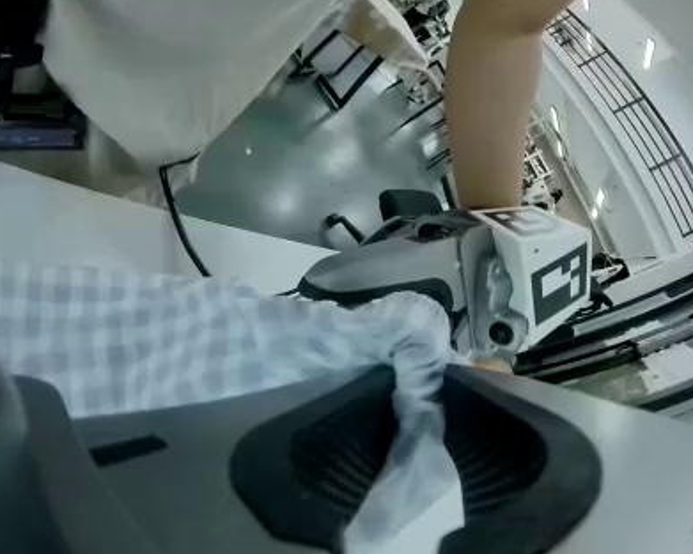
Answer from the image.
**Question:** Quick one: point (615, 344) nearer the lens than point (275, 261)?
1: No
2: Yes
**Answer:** 1

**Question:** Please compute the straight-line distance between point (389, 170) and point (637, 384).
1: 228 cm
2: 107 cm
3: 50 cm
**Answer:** 1

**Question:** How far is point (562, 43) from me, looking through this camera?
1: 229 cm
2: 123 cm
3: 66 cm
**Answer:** 1

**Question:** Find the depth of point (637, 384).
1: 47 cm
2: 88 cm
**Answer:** 2

